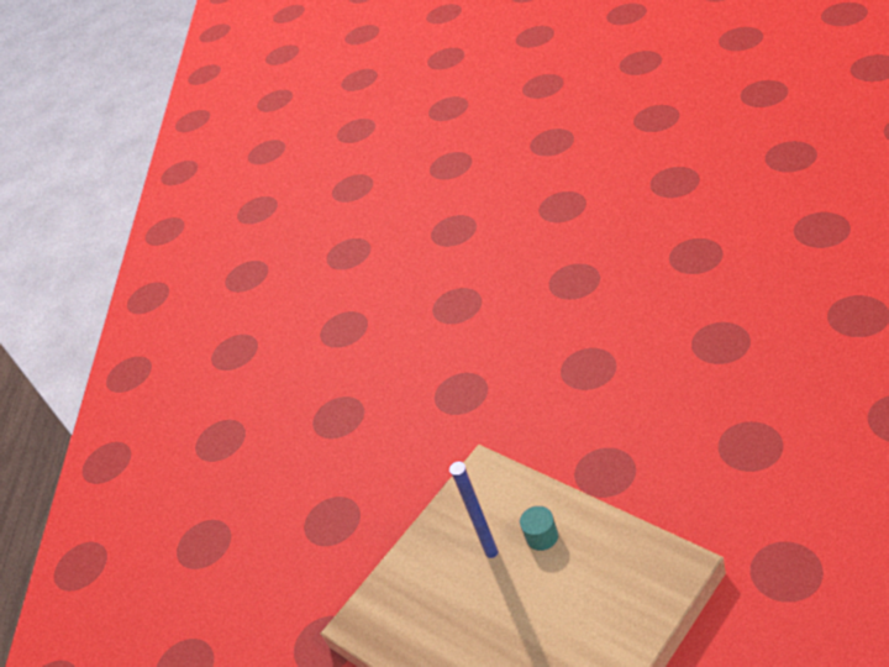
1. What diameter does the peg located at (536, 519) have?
~11 mm.
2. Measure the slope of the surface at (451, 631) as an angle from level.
~0 deg.
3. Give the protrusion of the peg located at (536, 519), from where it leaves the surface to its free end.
~9 mm.
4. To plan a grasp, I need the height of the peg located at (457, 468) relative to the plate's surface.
~44 mm.
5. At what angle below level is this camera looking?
~43 deg.
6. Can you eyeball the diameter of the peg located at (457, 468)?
~5 mm.
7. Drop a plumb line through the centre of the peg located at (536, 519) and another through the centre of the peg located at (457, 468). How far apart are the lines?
~17 mm.
